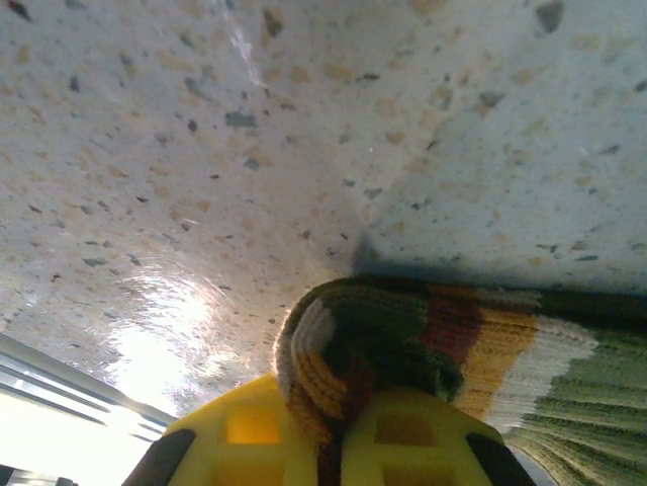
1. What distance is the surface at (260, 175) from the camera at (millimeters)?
57 millimeters
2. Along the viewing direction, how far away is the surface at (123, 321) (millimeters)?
107 millimeters
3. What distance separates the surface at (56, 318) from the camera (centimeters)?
11.0 centimeters
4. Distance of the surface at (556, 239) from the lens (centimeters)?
6.1 centimeters
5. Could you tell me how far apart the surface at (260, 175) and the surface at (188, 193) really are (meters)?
0.013 meters
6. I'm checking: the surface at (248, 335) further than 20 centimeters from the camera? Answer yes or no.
no
